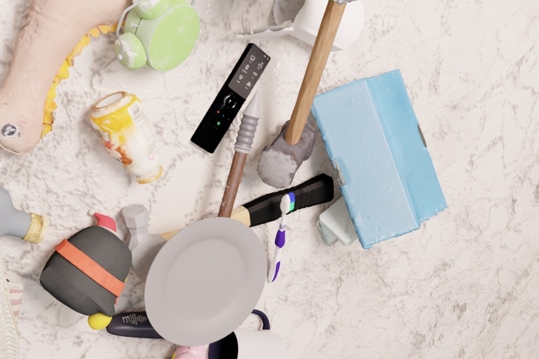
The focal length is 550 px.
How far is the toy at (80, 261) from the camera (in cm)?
67.2
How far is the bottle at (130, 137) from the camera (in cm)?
65.4
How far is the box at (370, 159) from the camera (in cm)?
79.8
